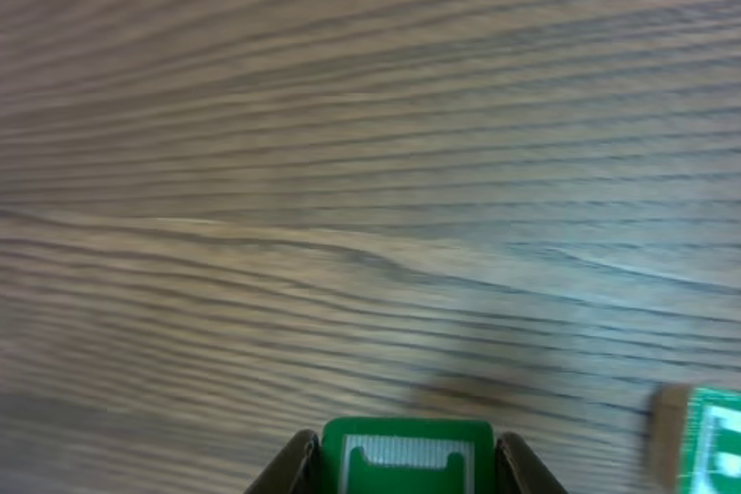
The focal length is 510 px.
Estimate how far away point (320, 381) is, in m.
0.172
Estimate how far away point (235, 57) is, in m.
0.205
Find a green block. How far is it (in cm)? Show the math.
Location: (407, 467)
Opposite edges: (322, 489), (494, 489)
Apparent span = 494 - 322 = 172 px
Real span ≈ 2.8 cm
Distance = focal length · real span / apparent span = 510 · 2.8 / 172 = 8.3 cm
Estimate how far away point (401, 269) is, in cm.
17.4
